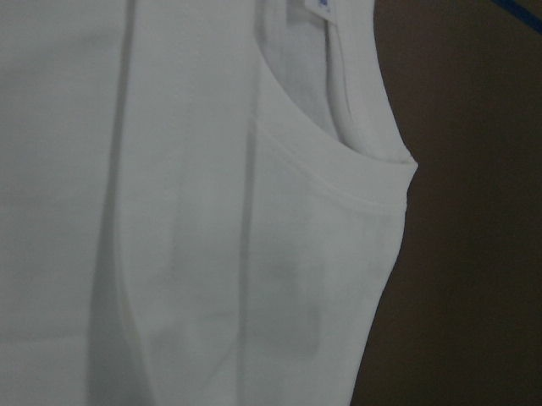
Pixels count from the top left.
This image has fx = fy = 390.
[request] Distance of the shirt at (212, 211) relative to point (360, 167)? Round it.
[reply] 0.08 metres.
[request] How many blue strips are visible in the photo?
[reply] There is one blue strip visible.
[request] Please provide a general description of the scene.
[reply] A white or pale grey garment with a ribbed neckline lies with soft folds on a dark brown surface. The image is dim and slightly blurred, and a strip of blue is visible in the upper right corner.
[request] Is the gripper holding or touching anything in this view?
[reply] No gripper fingers are visible, so no grasp or contact can be seen.
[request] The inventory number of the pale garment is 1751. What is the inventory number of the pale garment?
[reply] 1751
